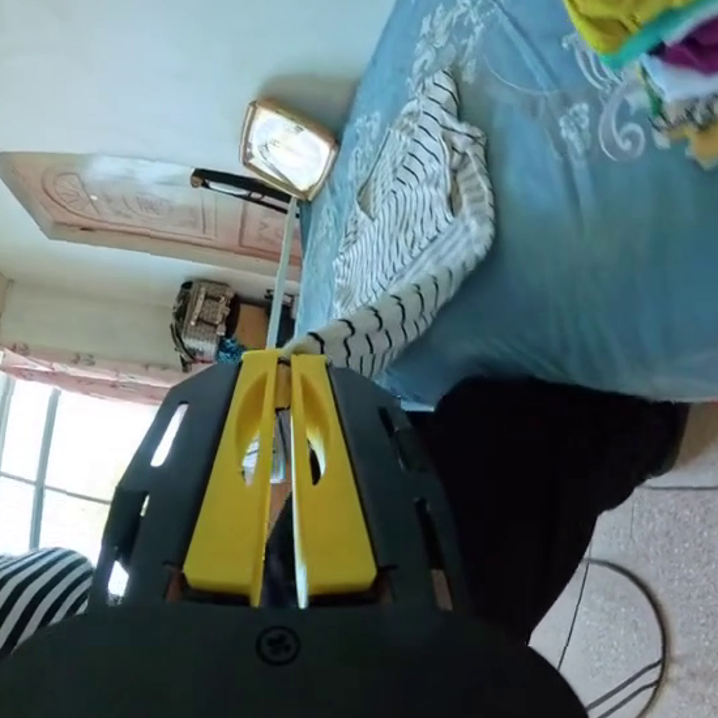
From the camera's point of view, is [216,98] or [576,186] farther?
[216,98]

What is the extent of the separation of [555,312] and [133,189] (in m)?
2.617

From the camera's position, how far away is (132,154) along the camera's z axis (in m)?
1.563

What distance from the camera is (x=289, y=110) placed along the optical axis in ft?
4.177

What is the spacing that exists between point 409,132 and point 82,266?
140.88 inches

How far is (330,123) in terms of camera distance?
1.425 m

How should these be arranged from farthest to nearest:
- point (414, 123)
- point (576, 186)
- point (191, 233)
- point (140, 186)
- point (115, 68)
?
point (191, 233)
point (140, 186)
point (115, 68)
point (414, 123)
point (576, 186)

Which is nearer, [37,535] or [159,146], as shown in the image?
[159,146]

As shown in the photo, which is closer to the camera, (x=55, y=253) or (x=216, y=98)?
(x=216, y=98)

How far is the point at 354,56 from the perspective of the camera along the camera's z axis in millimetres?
1102

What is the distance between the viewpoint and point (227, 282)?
314.0cm

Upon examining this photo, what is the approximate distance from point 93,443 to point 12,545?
190.8 centimetres

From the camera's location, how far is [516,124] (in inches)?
16.02

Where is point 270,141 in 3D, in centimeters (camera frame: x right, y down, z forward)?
(-36.1, -99.3, 146.1)

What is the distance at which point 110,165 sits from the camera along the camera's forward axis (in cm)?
172.4

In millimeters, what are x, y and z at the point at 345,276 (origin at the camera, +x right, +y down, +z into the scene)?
(-35, -229, 1002)

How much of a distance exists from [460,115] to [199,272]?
293.7 cm

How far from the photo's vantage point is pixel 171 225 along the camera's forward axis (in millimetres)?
2455

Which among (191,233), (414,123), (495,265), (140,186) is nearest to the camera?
(495,265)

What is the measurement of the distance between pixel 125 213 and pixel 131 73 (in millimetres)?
1471

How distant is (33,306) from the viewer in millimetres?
3135

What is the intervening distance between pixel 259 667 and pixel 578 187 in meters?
0.416

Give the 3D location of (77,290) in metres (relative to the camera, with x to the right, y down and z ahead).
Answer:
(-3.213, -0.835, 3.347)
